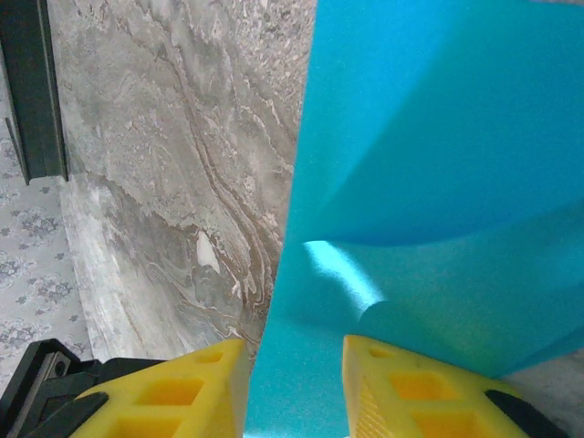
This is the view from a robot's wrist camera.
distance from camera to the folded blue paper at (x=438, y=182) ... 68 millimeters
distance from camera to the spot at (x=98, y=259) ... 387 millimeters
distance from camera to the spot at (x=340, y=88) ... 82 millimeters
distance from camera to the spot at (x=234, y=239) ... 138 millimeters
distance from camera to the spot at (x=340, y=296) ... 92 millimeters
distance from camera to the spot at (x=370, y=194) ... 81 millimeters
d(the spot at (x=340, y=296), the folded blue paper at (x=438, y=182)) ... 39 millimeters
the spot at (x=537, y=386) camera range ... 63 millimeters
